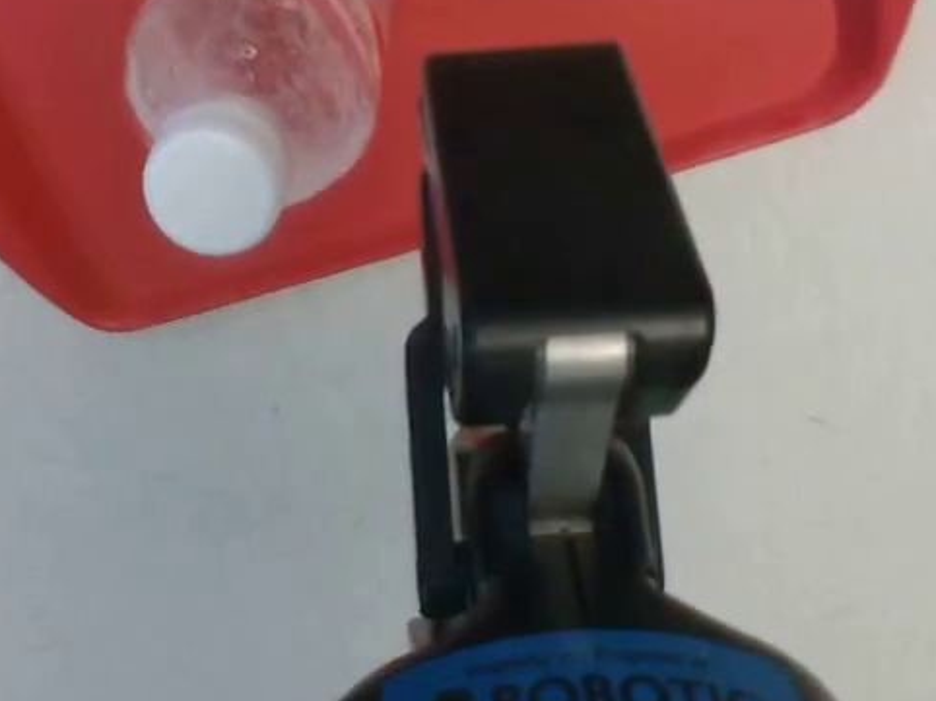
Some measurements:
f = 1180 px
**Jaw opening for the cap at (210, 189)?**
1.2 in

